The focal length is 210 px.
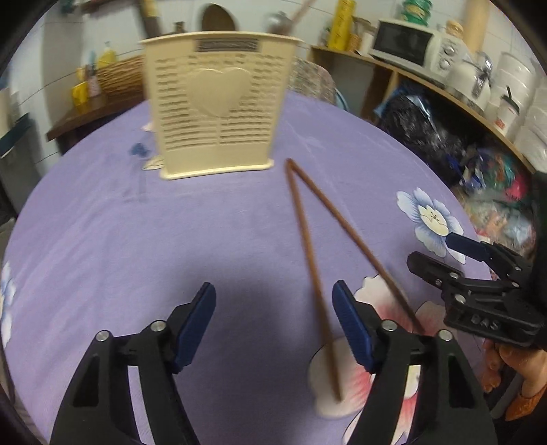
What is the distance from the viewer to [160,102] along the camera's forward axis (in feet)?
0.460

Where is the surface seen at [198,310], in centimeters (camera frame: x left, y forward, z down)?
(3.4, 8.5, 3.6)

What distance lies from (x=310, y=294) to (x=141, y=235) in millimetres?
150

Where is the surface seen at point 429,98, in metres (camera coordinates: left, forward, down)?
(-0.577, 0.499, -0.485)

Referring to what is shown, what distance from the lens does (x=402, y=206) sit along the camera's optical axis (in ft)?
0.791

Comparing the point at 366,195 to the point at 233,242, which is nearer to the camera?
the point at 233,242

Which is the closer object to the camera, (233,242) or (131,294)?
(131,294)

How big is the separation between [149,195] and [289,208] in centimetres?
14.6

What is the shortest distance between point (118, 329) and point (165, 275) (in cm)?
5.9

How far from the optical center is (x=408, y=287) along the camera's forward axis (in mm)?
164

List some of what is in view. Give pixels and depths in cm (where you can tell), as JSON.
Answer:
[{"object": "cream perforated utensil holder", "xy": [219, 103], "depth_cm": 16.1}, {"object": "purple flowered tablecloth", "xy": [103, 240], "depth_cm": 14.6}, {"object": "microwave", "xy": [407, 48]}, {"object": "woven basket", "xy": [120, 79]}]

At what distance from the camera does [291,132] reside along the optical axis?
12.39 inches

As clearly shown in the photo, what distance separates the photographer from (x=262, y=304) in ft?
0.463

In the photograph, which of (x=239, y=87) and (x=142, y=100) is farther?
(x=142, y=100)

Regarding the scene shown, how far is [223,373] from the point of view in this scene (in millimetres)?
106

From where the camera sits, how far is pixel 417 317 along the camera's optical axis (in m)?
0.145

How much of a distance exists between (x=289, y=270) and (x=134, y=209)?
0.160 m

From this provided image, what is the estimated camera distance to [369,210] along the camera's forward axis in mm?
224
